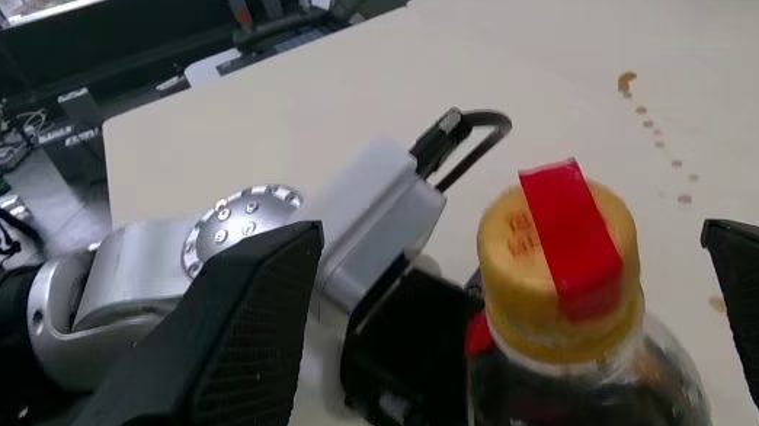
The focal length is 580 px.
**Not the length, the width: how wide is the red strap seen at 583,258? Answer in mm. A rough figure will do. Return JSON.**
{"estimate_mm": 12}

